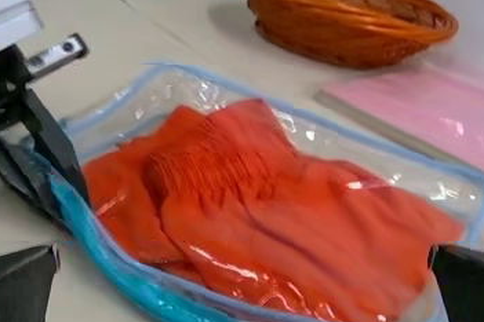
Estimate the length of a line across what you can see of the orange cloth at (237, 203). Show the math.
Physical span ≈ 18.8 cm
Edge pixels: (134, 140), (408, 307)
Span in the image = √((408 − 134)² + (307 − 140)²) = 321 px
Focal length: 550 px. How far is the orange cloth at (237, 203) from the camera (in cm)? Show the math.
Distance = focal length × physical span ÷ span in the image = 550 × 18.8 ÷ 321 = 32.2 cm
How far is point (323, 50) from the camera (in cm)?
64.1
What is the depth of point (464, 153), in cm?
47.8
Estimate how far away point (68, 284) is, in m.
0.264
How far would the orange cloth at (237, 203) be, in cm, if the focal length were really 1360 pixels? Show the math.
Distance = focal length × physical span ÷ span in the image = 1360 × 18.8 ÷ 321 = 79.7 cm
